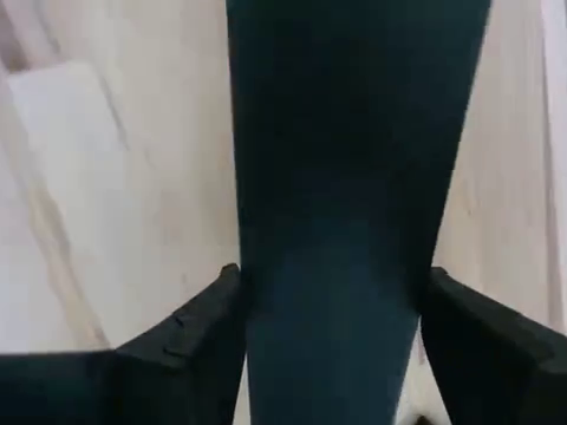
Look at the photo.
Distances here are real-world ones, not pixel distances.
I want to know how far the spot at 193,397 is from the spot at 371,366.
It's about 2.3 in.
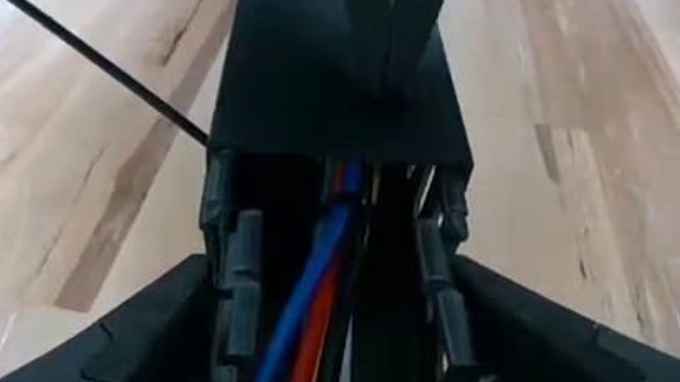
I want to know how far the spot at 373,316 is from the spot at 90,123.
It's about 4.8 in.
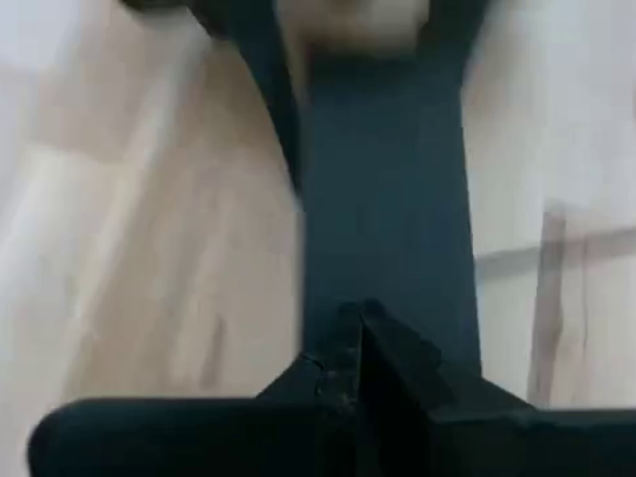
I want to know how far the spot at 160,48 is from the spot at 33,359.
It's about 5.8 in.
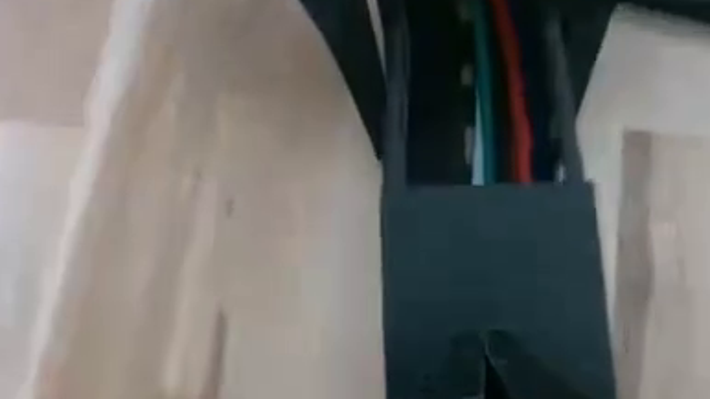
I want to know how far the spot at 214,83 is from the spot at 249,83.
It's about 0.5 in.
